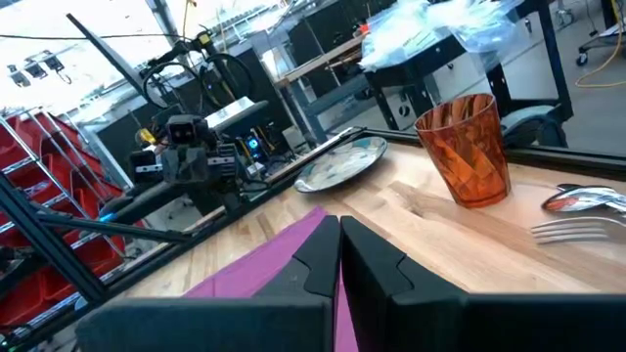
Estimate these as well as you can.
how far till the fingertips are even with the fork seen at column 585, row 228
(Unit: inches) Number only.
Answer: 6
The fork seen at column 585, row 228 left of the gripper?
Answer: No.
